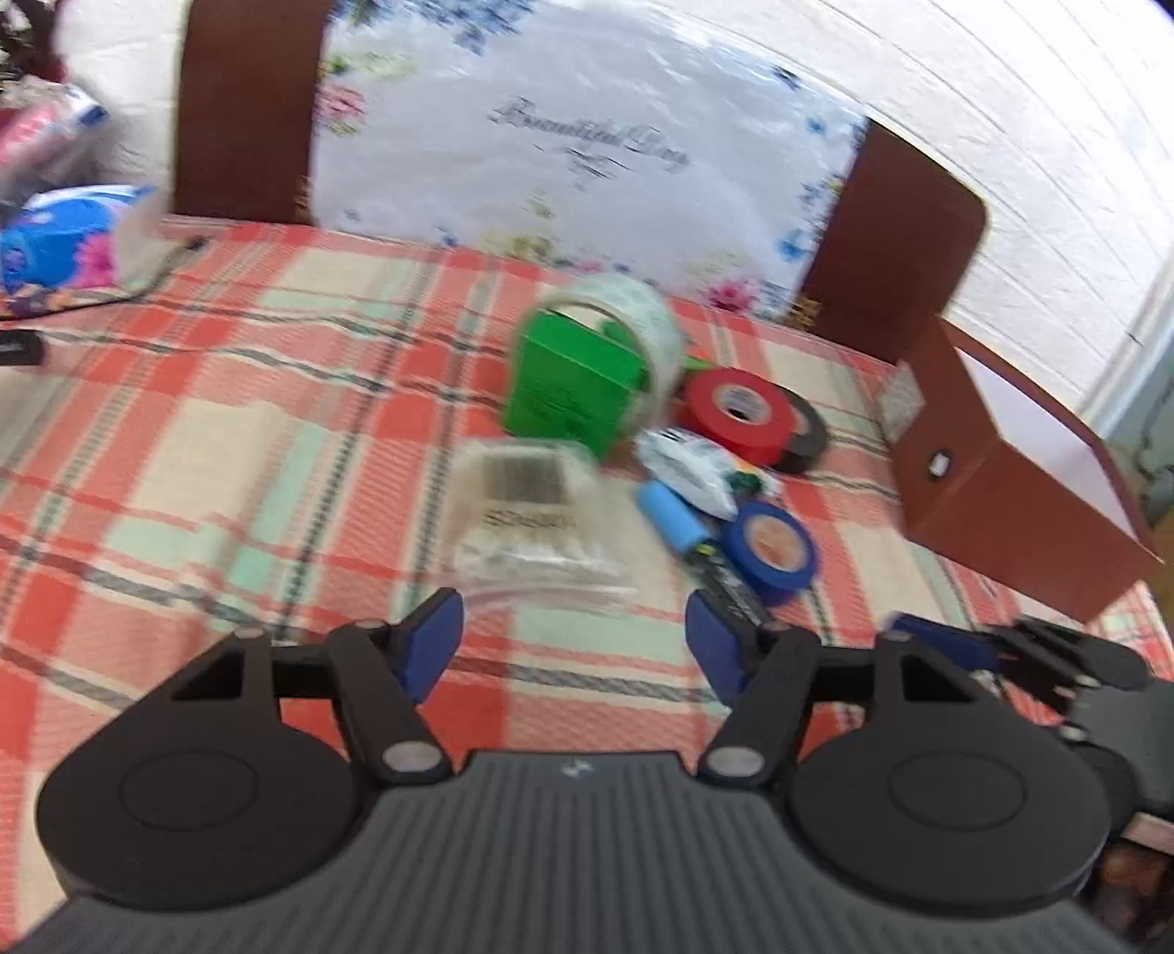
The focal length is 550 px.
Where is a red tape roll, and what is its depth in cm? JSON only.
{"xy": [735, 409], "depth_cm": 31.5}
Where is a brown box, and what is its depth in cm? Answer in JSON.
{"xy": [1009, 488], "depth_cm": 26.7}
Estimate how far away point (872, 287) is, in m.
0.486
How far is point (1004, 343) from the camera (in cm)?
55.2
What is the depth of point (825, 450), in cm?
33.8
